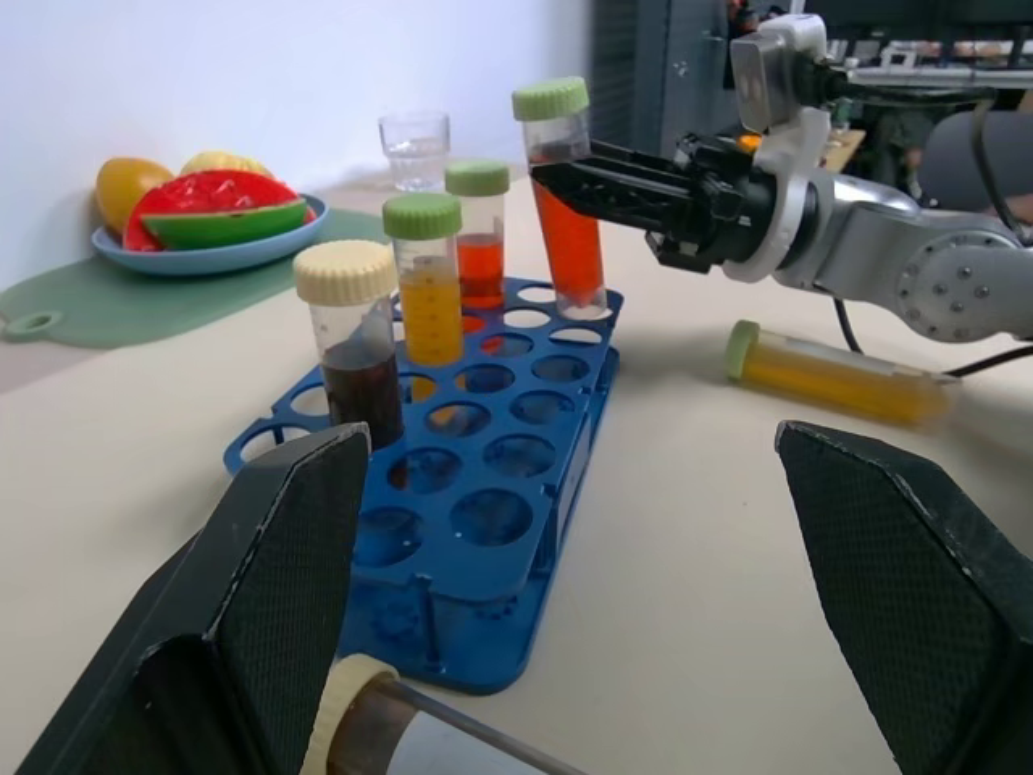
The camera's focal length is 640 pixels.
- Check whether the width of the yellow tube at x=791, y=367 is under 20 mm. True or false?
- false
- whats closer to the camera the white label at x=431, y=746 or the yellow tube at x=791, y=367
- the white label
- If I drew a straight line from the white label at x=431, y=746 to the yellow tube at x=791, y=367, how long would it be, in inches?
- 11 in
